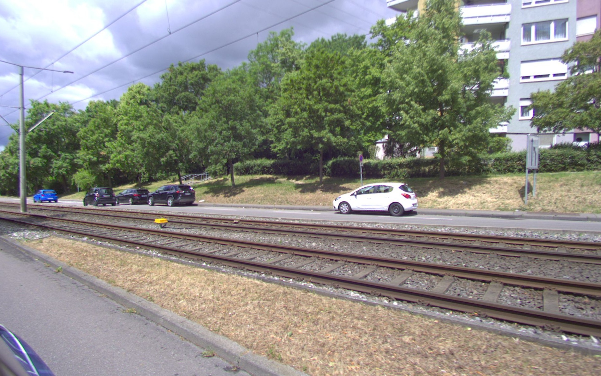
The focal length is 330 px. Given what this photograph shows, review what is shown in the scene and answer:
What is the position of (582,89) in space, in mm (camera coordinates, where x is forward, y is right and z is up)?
(18653, 15293, 5168)

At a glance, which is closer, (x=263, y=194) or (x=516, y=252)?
(x=516, y=252)

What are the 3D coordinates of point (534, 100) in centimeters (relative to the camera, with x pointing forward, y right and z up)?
(2144, 1463, 536)

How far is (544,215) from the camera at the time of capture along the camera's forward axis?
13378 mm

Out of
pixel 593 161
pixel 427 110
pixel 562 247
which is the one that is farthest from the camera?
pixel 593 161

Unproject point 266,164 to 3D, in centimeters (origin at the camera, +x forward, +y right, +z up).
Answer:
(3483, -361, 245)

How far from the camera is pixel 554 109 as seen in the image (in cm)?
2067

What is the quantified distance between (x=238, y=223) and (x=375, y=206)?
20.5 feet

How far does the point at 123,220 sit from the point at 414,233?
44.4 feet

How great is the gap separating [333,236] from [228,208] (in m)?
13.9

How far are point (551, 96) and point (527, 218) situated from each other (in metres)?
10.7

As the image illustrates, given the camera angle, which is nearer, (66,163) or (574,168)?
(574,168)

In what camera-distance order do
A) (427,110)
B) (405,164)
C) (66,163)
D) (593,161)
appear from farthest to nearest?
1. (66,163)
2. (405,164)
3. (593,161)
4. (427,110)

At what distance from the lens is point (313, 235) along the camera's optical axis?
9566 millimetres

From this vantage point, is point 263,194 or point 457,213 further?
point 263,194

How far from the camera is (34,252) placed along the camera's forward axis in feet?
24.1

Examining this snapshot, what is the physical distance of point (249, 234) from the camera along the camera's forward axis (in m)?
10.3

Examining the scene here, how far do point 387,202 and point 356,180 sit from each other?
8601 millimetres

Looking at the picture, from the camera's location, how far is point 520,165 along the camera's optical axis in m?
20.9

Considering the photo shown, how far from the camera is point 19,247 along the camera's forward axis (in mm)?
8191

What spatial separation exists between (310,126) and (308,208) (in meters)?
6.54

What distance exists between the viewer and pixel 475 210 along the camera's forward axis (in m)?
15.5

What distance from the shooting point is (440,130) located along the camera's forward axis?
59.5 feet
